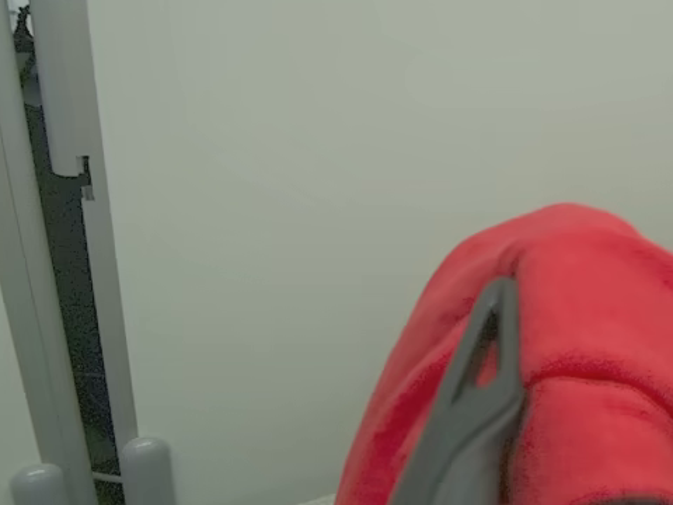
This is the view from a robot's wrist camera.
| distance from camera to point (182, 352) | 0.648 metres |
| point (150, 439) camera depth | 0.673 metres |
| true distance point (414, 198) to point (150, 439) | 0.319 metres |
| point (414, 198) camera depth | 0.657 metres |
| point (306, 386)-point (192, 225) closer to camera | point (192, 225) |
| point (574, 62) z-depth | 0.649 metres |
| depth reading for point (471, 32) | 0.603 metres |
